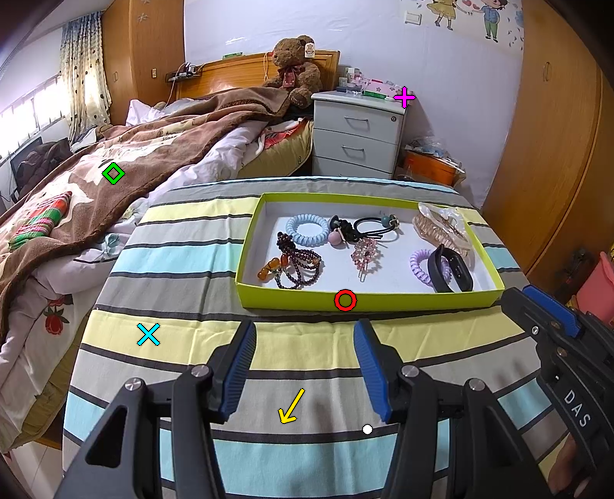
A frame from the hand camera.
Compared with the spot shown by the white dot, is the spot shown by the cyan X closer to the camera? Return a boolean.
False
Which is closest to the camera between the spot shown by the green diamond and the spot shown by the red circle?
The spot shown by the red circle
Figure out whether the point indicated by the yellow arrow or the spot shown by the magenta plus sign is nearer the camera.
The point indicated by the yellow arrow
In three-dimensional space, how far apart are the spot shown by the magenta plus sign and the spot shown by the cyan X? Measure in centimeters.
Around 131.4 centimetres
